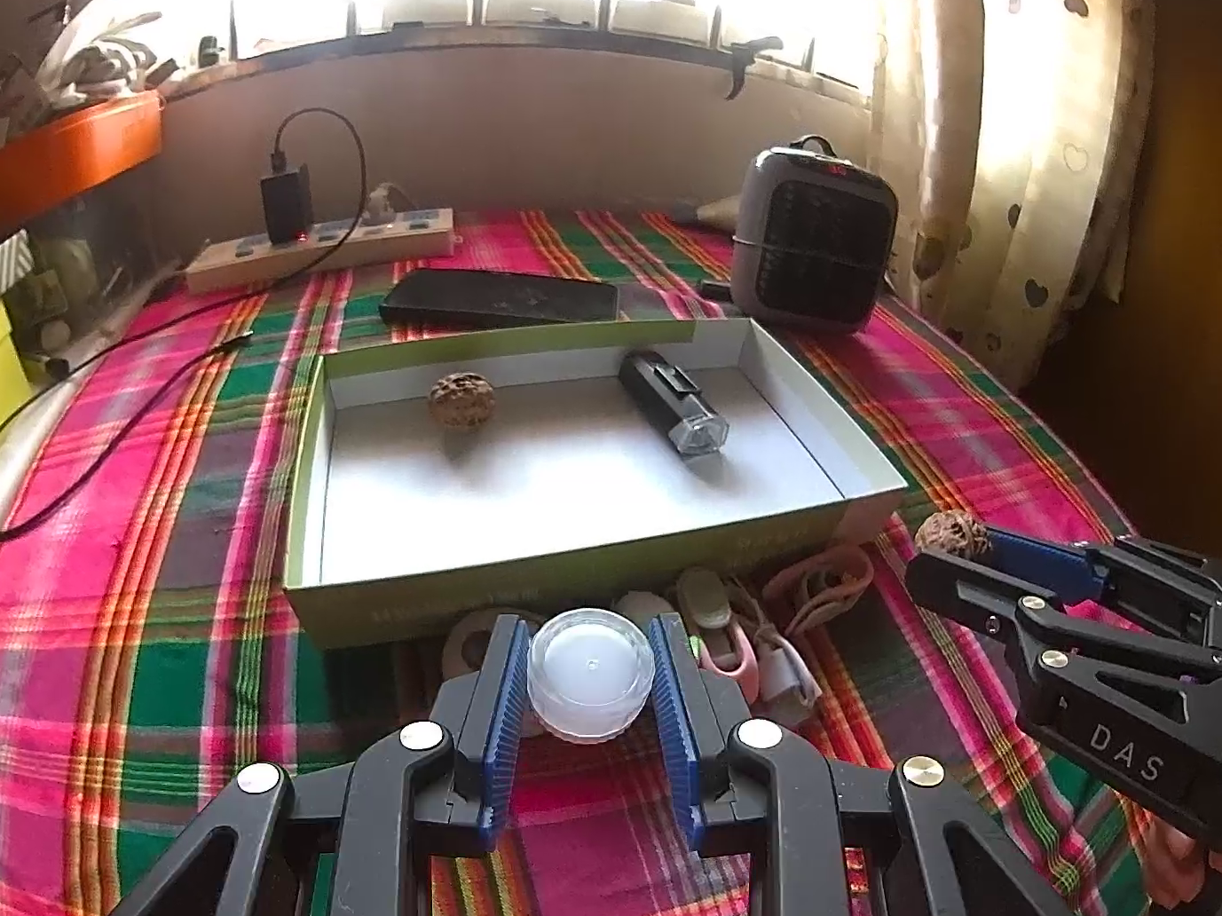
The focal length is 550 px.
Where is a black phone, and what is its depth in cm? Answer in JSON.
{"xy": [464, 297], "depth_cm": 34.6}
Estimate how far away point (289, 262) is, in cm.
39.2
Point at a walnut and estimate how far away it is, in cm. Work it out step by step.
Position in the image: (460, 402)
Opposite edges: (428, 401), (494, 401)
Apparent size = 494 - 428 = 66 px
Real size ~ 3.0 cm
Depth = focal length * real size / apparent size = 550 * 3.0 / 66 = 25.0 cm
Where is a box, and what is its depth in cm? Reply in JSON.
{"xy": [415, 522], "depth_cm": 21.6}
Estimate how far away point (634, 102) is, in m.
0.506
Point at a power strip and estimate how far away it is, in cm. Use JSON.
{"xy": [420, 233], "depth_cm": 41.3}
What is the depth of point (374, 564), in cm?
19.8
